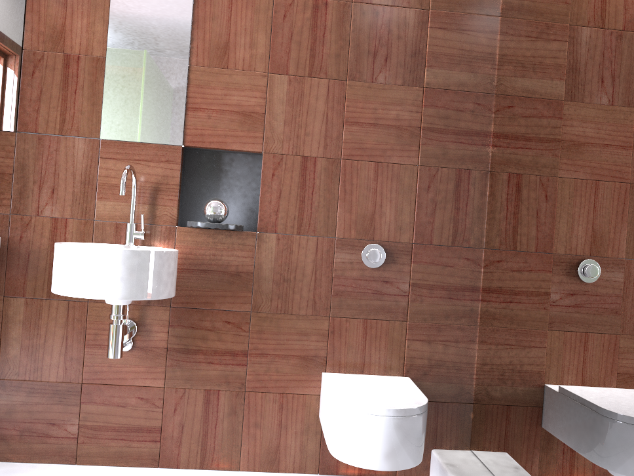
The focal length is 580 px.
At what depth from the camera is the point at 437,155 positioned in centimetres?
236

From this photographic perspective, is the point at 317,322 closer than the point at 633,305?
No

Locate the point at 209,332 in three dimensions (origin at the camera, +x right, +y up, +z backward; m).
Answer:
(-0.43, -0.37, -2.30)

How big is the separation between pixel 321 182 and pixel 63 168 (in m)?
1.01

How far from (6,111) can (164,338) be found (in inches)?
41.8

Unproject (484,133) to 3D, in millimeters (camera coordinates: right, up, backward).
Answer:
(686, 428, -2372)

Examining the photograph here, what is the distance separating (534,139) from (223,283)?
1.27m

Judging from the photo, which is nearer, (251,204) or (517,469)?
(517,469)

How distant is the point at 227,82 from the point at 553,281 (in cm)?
142

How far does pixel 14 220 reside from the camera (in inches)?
88.5

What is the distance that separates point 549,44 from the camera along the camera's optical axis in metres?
1.91

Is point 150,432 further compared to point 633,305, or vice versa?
point 150,432

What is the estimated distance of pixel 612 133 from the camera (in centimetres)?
151

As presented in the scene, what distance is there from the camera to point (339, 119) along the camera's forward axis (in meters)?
2.34

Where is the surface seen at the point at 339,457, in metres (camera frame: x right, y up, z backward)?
(0.07, -0.71, -1.88)

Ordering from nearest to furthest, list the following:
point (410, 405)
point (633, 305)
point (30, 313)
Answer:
point (633, 305) < point (410, 405) < point (30, 313)

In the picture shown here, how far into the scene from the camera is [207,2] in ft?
7.54

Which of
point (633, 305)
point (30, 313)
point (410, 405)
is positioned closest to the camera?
point (633, 305)

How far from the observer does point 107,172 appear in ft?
7.45

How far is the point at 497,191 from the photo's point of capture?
227 centimetres

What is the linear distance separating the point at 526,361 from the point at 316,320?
2.67 ft

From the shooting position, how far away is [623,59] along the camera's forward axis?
148cm

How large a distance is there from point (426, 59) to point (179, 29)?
99 cm
